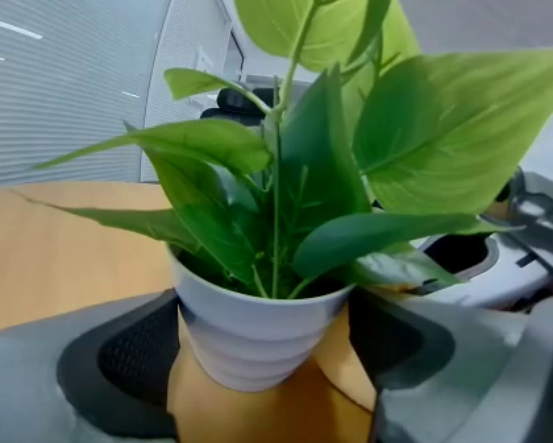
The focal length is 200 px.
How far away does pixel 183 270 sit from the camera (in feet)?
0.216

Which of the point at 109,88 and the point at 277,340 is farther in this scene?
the point at 109,88

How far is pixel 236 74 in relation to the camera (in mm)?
2584

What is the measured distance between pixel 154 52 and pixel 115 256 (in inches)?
52.57

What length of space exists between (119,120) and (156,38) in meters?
0.584

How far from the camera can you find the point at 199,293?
0.065 meters

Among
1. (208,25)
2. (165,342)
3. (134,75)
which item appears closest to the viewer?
(165,342)

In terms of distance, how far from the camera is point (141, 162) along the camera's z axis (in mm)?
1073

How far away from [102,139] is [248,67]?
3030 mm

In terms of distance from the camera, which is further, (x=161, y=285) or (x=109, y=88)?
(x=109, y=88)

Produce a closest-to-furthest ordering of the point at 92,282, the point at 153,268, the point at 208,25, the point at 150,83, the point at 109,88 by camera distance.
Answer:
the point at 92,282 → the point at 153,268 → the point at 109,88 → the point at 150,83 → the point at 208,25

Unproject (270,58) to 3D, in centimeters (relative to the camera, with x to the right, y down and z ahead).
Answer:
(-7.2, -269.9, 266.2)

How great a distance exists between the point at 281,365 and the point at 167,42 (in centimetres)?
164.2

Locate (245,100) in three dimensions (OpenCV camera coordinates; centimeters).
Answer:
(-15.6, -61.7, 89.6)

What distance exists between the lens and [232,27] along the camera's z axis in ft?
5.735

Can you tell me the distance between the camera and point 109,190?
1.444ft

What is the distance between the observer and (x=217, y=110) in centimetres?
92.5

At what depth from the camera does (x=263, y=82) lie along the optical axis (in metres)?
2.876

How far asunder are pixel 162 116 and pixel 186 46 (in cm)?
62.7

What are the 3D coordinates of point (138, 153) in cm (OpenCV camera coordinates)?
(-85.6, -40.4, 102.7)

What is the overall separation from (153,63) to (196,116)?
79.7cm

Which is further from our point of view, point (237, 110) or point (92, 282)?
point (237, 110)

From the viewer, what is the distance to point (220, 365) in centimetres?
8.9
